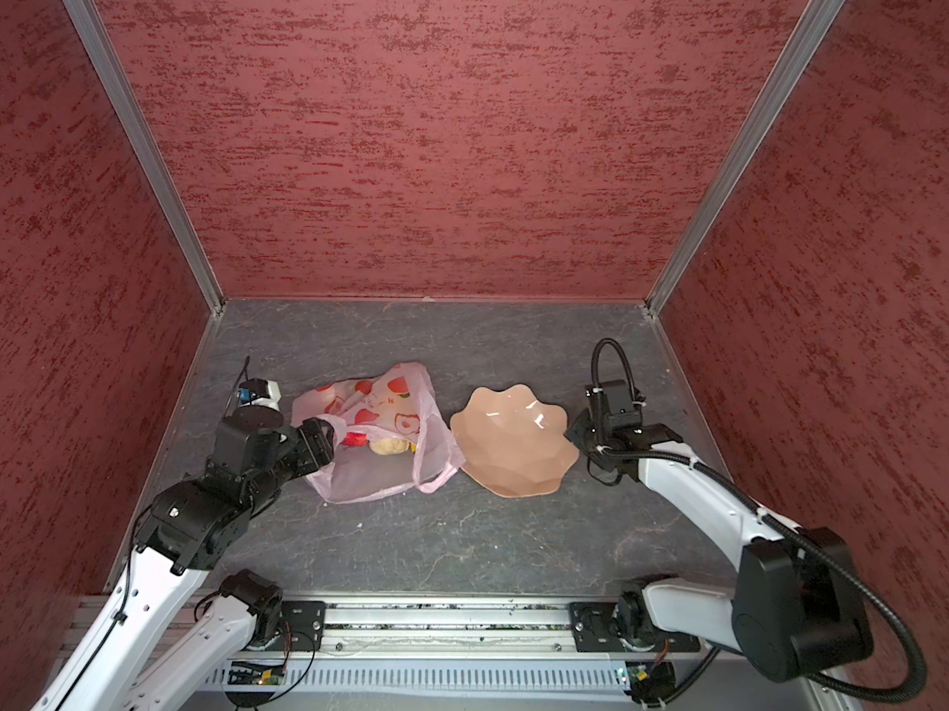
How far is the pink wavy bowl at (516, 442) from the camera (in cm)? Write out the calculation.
Physical span ~ 22.7 cm
Edge pixels: (499, 389), (532, 496)
Span in pixels = sqrt((532 - 499)**2 + (496 - 389)**2) = 112 px
Focal length ~ 460 px
Depth = focal length * physical span / span in pixels = 460 * 22.7 / 112 = 93.2 cm
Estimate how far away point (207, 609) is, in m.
0.618
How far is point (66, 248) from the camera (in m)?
0.740
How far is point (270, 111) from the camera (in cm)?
88.5
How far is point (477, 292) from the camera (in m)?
1.259
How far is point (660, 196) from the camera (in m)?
1.032
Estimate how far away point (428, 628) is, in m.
0.767
